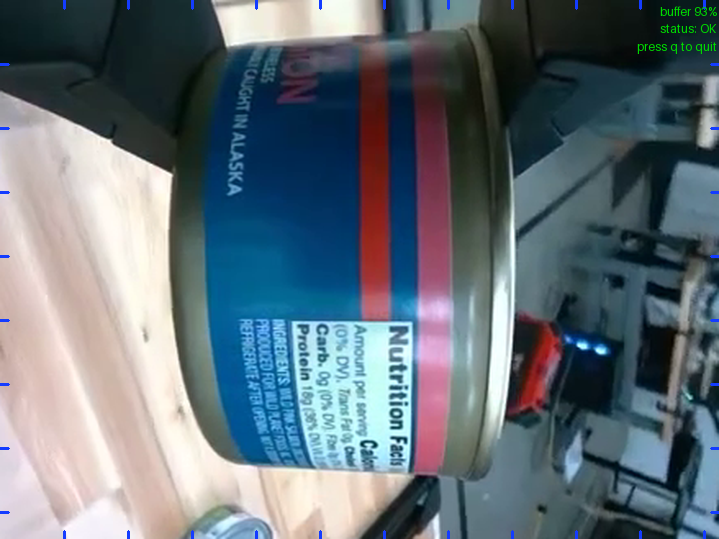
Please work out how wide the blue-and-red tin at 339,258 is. 0.05 m
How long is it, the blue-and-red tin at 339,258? I'd say 0.07 m.
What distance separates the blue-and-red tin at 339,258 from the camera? It's about 0.07 m away.
